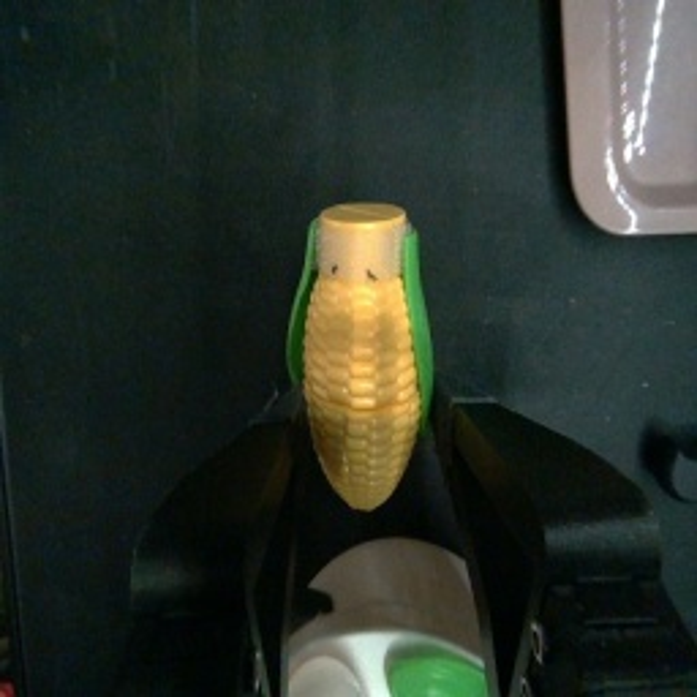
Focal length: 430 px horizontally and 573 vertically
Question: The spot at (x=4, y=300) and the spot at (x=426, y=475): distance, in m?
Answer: roughly 0.19 m

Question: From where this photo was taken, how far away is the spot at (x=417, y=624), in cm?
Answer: That's 13 cm.

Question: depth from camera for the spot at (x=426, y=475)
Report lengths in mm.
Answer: Approximately 168 mm.

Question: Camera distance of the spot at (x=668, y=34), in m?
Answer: 0.14 m from the camera.

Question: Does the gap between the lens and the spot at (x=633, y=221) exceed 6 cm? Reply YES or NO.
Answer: YES

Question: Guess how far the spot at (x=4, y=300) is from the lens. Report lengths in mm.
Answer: It's about 188 mm away.

